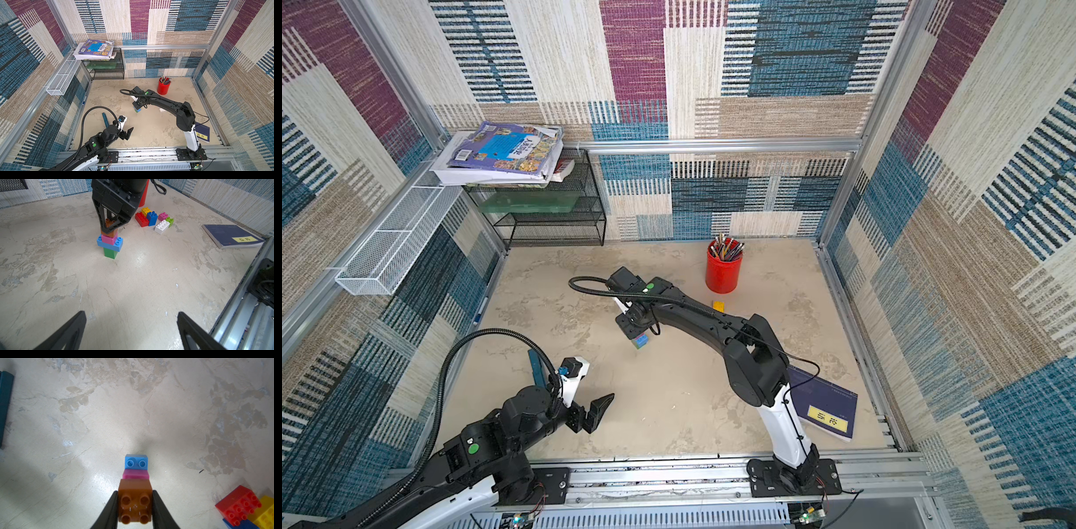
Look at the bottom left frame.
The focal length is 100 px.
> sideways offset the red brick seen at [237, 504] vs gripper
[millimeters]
Just about 185 mm to the right.
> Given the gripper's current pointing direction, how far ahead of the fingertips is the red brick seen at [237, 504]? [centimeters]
Estimated 4.9 cm.
